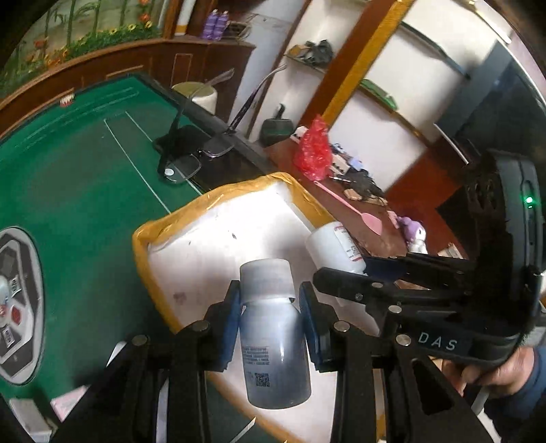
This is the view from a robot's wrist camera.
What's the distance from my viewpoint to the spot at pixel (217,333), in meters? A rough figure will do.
Maybe 0.07 meters.
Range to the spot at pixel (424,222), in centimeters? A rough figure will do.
Somewhere near 101 centimeters.
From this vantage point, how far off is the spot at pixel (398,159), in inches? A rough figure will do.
Looks like 38 inches.
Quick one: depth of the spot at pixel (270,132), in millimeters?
1214 millimeters or so.
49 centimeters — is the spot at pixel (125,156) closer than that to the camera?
Yes.
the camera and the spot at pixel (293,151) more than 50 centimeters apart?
Yes.
